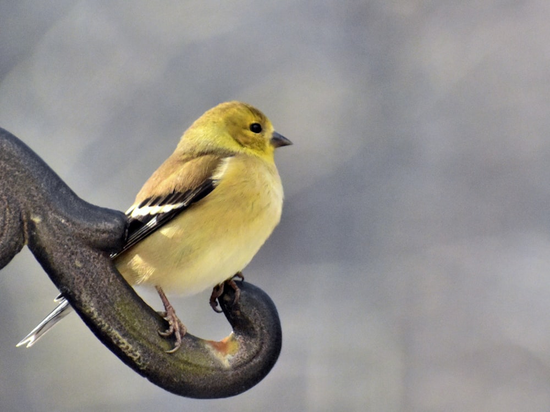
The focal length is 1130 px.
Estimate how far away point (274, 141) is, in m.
0.448
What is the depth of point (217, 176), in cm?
40.3
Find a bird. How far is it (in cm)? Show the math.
Pixel: (199, 213)
Edges: (30, 345), (270, 121)
Apparent span = sqrt((270 - 30)^2 + (345 - 121)^2) = 328 px
Physical span ≈ 11.3 cm
Distance from the camera = focal length * physical span / apparent span = 1130 * 11.3 / 328 = 38.9 cm
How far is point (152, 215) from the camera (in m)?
0.378
